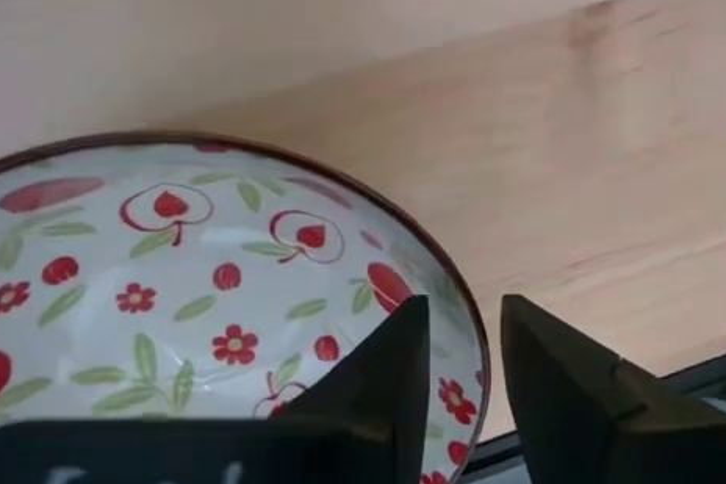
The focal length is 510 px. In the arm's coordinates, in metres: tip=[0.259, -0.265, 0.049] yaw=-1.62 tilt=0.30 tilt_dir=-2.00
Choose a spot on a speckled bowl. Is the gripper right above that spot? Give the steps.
Speckled bowl: pixel (152, 292)
Spot straight below the gripper: (449, 291)
Gap right in the picture ≈ -0.068 m
Gap up in the picture ≈ 0.000 m
Picture right, in the arm's axes = (cos(yaw), sin(yaw)) = (cos(-1.62), sin(-1.62)) = (-0.049, -0.999)
Picture up, in the arm's axes = (-sin(yaw), cos(yaw)) = (0.999, -0.049)
Move = gap right × picture right + gap up × picture up = -0.068 × (-0.049, -0.999) + 0.000 × (0.999, -0.049) = (0.003, 0.068) m
New position = tip + move = (0.259, -0.265) + (0.003, 0.068) = (0.262, -0.197) m
Length of the move = √(0.003² + 0.068²) = 0.068 m
Lined up (within 0.02 m)? 0.068 ≥ 0.02, so no
